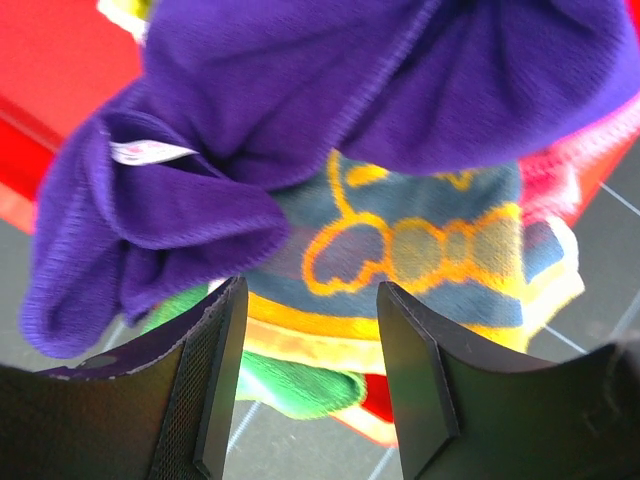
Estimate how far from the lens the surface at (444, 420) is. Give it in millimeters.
75mm.
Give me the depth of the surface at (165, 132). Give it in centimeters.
17.4cm.
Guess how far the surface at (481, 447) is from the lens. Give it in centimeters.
6.4cm.
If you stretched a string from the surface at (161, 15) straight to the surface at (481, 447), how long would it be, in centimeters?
18.8cm.
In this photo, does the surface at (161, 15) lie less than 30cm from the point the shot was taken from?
Yes.
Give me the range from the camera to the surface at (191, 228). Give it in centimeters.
15.4cm.
